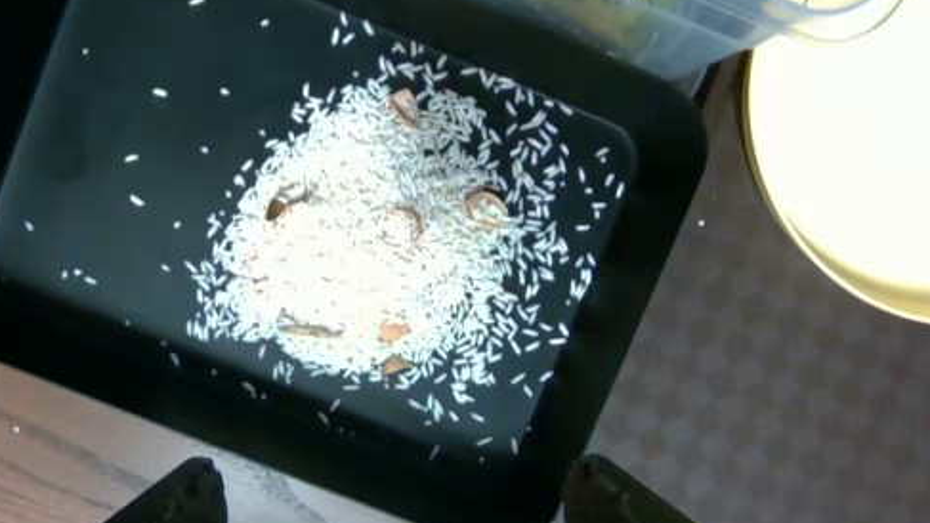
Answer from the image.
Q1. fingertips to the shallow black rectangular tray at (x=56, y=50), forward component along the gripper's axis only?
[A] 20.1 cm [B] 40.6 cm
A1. A

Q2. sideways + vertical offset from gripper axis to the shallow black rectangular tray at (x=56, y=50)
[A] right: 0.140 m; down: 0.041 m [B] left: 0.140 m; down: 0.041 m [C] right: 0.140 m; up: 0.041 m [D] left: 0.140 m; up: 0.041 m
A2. D

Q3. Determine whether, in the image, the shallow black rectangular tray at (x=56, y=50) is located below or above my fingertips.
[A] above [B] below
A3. A

